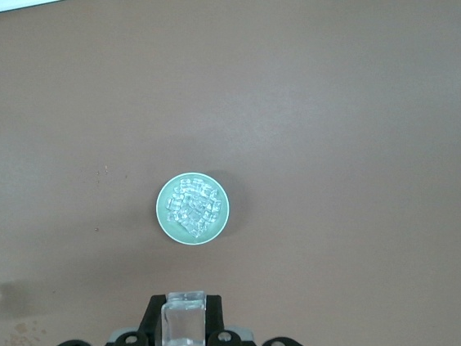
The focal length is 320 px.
Q1. What does the pale green bowl at x=192, y=208 measure across in cm? Number only.
A1. 13.6

Q2. How far into the scene is the pale green bowl at x=192, y=208, counting from the camera in cm? Number only.
A2. 60.7

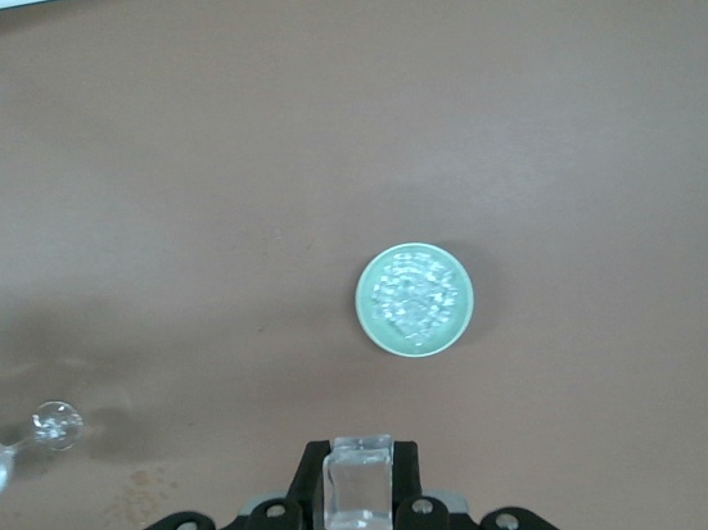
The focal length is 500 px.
Q3. How far into the scene is the pale green bowl at x=365, y=306, counting from the camera in cm? Number only.
A3. 60.0

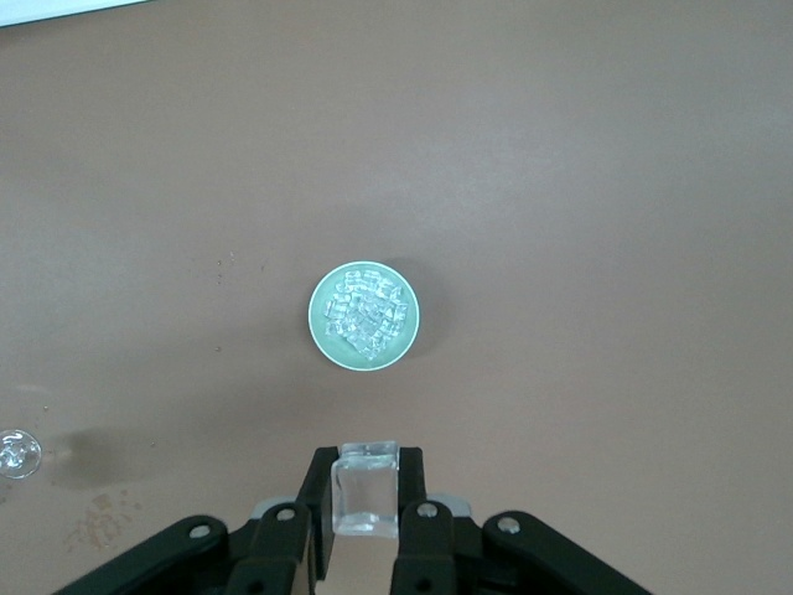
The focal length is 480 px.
Q4. How far into the scene is the pale green bowl at x=319, y=330, counting from the camera in cm? Number only.
A4. 59.8

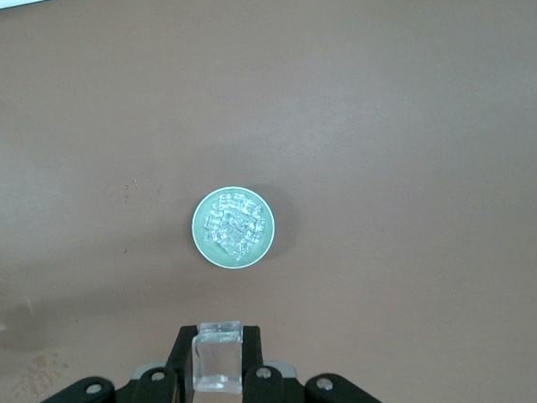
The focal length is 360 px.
Q5. How far into the scene is the pale green bowl at x=232, y=225, counting from the camera in cm? Number only.
A5. 60.6

